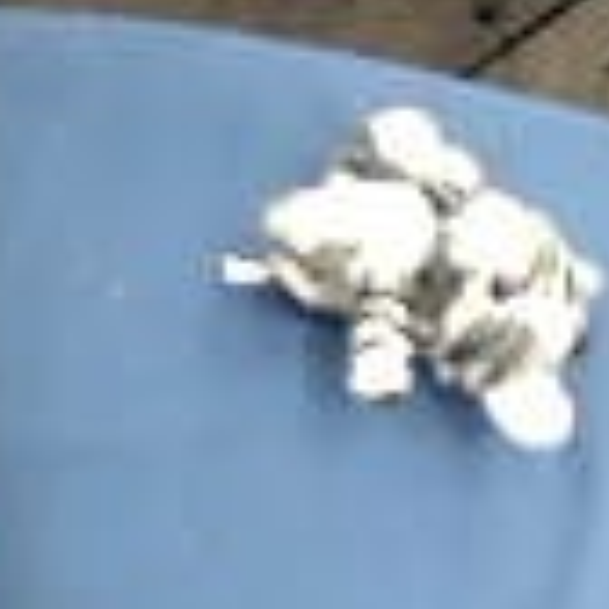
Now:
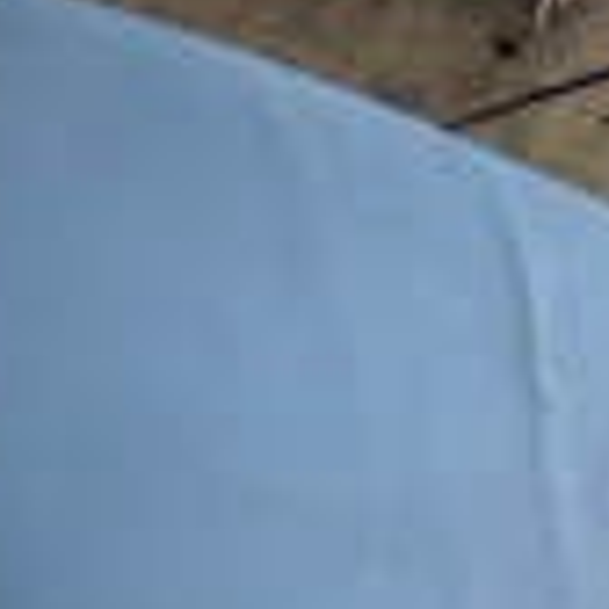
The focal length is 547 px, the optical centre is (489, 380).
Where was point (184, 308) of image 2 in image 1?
out of view
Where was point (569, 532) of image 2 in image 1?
[471, 484]
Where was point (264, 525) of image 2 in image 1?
[71, 485]
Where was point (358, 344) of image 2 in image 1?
[163, 278]
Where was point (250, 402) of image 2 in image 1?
[50, 354]
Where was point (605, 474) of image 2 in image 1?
hidden
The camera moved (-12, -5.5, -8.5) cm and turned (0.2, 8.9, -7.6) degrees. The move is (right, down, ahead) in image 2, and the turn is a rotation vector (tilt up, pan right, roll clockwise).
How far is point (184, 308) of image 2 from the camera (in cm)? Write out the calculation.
Same point in image 1: out of view, so can't triangulate
Depth by eye ≈ 25.7 cm
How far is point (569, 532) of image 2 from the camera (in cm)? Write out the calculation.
Same point in image 1: (471, 484)
Lens distortion: small
Without the rotation = (471, 484) rotated by (-0.2, -8.9, 7.6) degrees = (371, 479)
Shift in x = 371 - 569 = -198 px
Pixels from centre = 371 - 489 = -118 px
Depth = (focal length × move right - pixels from centre × move ahead) / shift = (547 × (-12) - (-118) × (-8.5)) / (-198) = (-6564 - 1003) / (-198) = -7567 / (-198) = 38.2 cm
